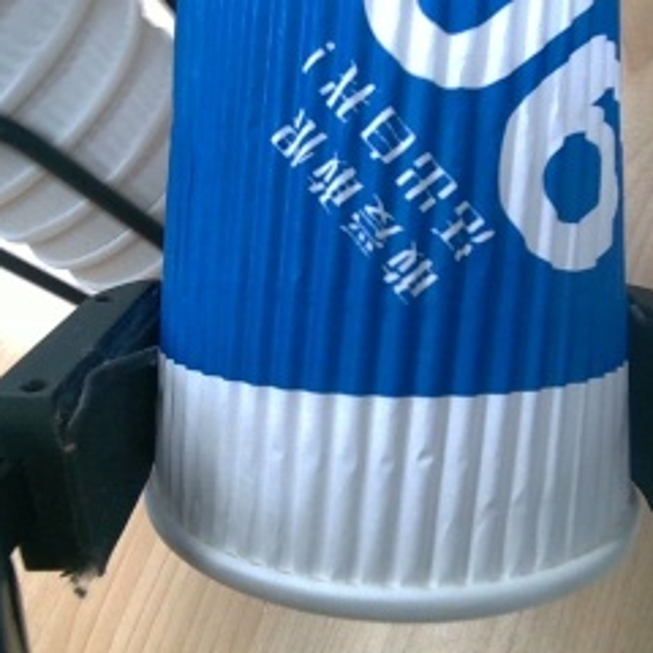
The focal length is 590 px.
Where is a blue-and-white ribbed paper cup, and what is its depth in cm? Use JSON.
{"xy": [390, 480], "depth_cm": 6.6}
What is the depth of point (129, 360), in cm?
8.1
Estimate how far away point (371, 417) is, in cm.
6.6
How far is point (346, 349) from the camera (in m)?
0.065
